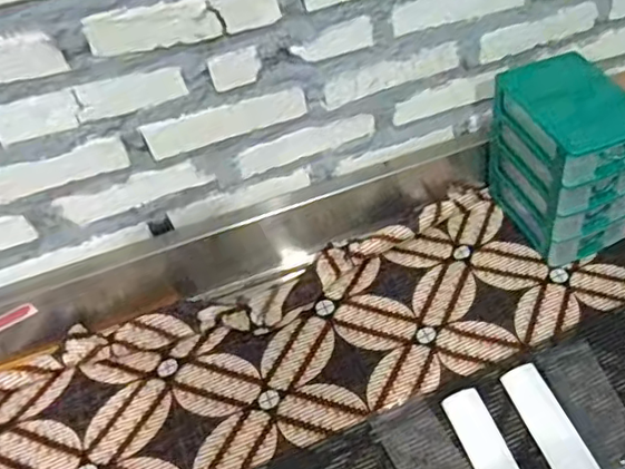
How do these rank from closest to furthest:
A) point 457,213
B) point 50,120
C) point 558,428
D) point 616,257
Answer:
point 558,428 → point 50,120 → point 616,257 → point 457,213

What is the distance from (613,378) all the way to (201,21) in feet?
2.061

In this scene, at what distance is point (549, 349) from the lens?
2.475ft

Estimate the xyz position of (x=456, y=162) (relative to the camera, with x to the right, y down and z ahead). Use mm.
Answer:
(251, -123, 1063)

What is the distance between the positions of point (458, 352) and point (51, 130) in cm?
53.1

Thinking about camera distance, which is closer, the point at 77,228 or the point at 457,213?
the point at 77,228

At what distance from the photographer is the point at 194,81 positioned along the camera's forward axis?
0.786m

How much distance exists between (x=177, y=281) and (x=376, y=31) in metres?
0.440

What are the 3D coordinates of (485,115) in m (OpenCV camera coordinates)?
(0.267, -0.181, 0.943)

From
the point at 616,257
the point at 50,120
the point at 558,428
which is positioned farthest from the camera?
the point at 616,257

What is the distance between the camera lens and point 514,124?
2.722 feet

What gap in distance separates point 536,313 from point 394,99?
1.162ft

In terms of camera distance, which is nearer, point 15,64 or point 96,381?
point 15,64

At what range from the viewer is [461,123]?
95.3 cm

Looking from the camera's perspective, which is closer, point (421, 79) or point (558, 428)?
point (558, 428)

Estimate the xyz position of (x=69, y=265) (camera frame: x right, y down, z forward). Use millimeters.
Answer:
(-299, 45, 891)

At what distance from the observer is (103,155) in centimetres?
80.7

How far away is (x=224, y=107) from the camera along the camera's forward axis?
0.814m

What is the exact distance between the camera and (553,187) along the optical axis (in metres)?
0.785

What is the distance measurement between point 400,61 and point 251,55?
19.5 cm

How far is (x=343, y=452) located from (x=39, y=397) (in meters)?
0.404

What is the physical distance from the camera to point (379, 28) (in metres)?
0.807

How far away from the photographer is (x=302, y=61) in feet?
2.636
